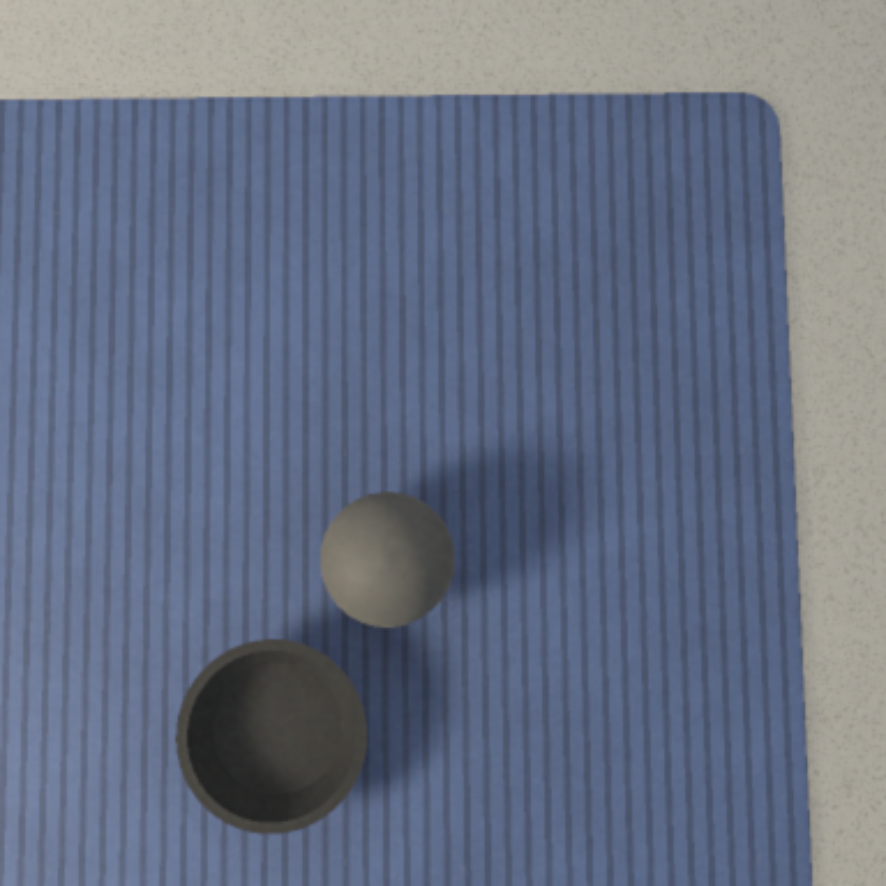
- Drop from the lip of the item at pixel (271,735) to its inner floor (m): 0.019
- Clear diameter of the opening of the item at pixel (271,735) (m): 0.070
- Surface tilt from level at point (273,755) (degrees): 0
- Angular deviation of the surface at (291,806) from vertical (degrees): 22
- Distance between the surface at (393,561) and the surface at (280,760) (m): 0.110
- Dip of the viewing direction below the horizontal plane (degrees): 84
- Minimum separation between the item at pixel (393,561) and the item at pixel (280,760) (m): 0.020
